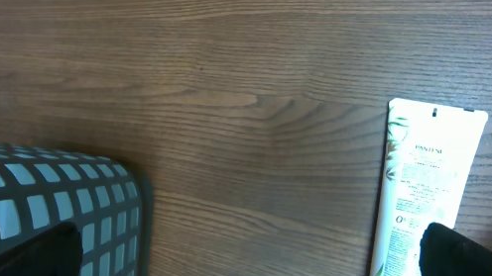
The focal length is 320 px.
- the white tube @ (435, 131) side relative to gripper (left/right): right
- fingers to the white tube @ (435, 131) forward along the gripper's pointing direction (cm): 18.0
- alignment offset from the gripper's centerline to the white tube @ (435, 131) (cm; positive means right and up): (16.6, -5.4)
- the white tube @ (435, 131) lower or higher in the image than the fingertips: higher
